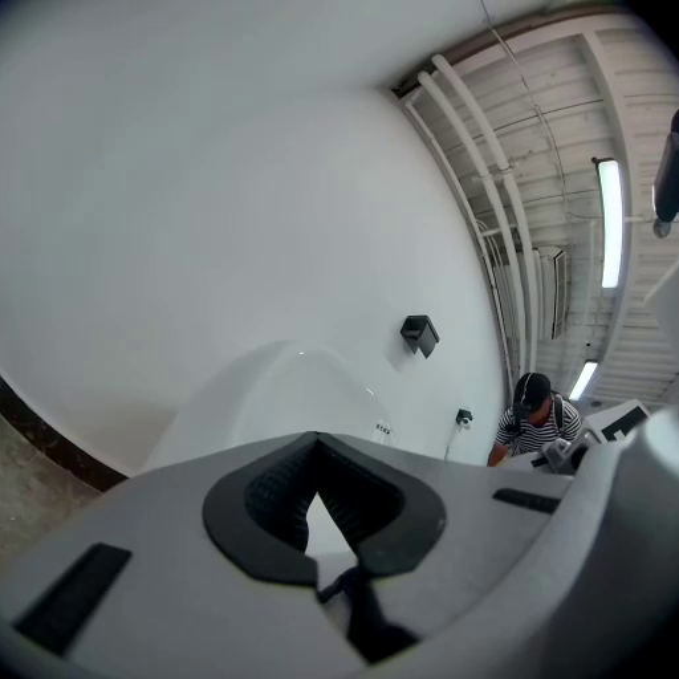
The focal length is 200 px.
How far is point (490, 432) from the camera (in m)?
1.941
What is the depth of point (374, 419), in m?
0.373
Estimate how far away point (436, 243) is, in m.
1.102
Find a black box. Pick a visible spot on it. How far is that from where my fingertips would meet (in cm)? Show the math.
Where the fingertips would meet: pixel (332, 429), depth ≈ 11.0 cm
Black box: pixel (421, 334), depth ≈ 81.7 cm
Forward = object depth − fingertip depth = 81.7 − 11.0 = 70.7 cm
Right of the fingertips ≈ 43.9 cm
Down from the fingertips ≈ -6.7 cm
Total distance = √(forward² + right² + down²) = √(70.7² + 43.9² + (-6.7)²) = 83.5 cm
